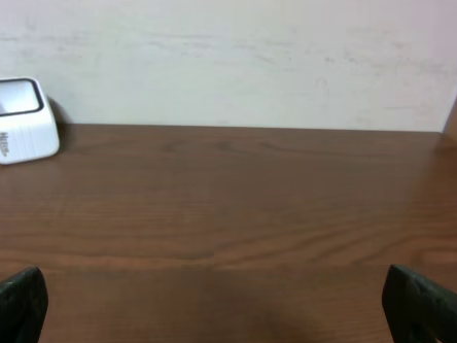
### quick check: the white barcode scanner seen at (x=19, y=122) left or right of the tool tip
left

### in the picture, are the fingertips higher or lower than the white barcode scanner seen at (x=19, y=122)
lower

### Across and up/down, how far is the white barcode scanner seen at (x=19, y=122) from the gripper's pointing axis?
left: 0.259 m, down: 0.047 m

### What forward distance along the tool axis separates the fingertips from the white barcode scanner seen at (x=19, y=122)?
0.359 m

